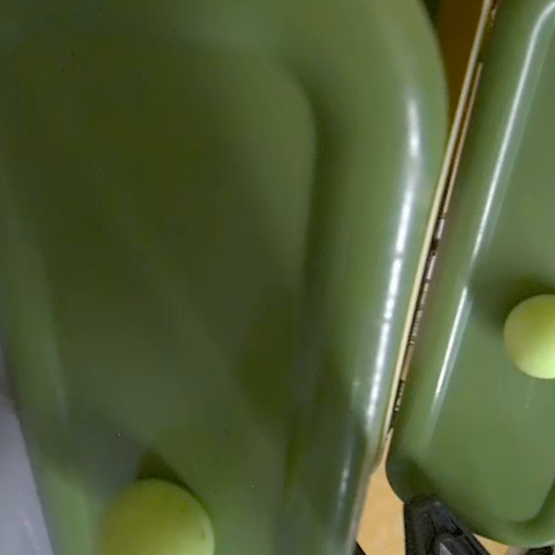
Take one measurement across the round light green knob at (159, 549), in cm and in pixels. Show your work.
Real span: about 2.1 cm
Edges: (96, 549), (213, 549)
Span in pixels = 213 - 96 = 117 px
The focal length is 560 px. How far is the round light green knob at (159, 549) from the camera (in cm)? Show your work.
Depth = focal length * real span / span in pixels = 560 * 2.1 / 117 = 10.1 cm
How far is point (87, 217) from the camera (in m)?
0.08
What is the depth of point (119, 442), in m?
0.10
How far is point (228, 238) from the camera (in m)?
0.07
